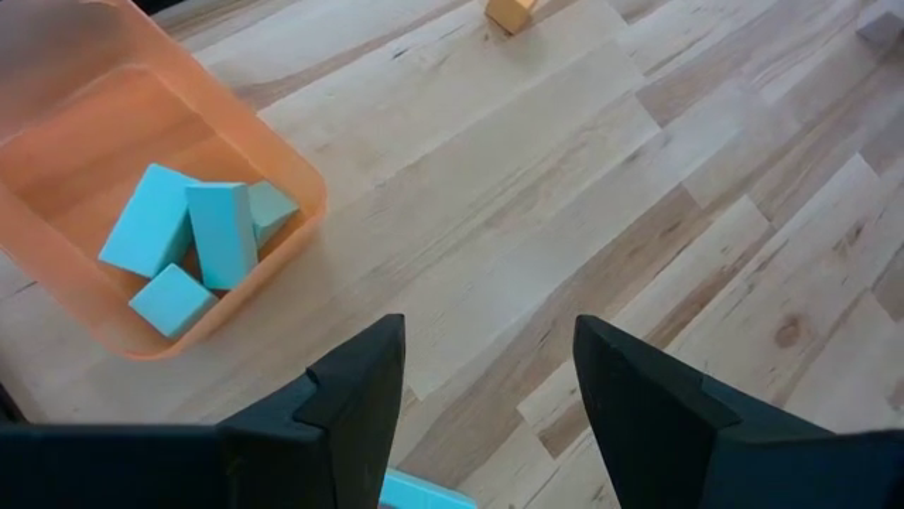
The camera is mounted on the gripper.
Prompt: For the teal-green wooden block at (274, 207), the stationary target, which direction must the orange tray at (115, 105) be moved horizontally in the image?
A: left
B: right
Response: B

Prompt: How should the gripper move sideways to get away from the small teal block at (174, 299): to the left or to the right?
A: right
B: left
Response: A

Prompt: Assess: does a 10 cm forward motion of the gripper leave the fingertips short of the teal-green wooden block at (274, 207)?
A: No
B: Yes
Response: B

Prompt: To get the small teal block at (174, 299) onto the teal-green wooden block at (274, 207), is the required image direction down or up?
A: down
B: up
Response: B

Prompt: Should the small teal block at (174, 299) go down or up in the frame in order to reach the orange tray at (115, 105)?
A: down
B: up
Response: B

